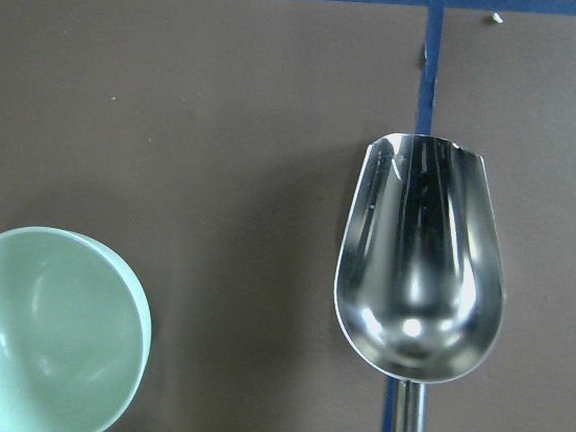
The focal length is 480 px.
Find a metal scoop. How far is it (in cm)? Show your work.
Position in the image: (420, 288)
Edges: (398, 133), (430, 382)
Span in pixels = sqrt((430 - 398)**2 + (382 - 133)**2) = 251 px
Actual span ~ 15.3 cm
Distance from the camera = focal length * actual span / span in pixels = 480 * 15.3 / 251 = 29.3 cm
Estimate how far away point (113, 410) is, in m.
0.304
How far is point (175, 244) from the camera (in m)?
0.340
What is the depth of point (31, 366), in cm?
34.0
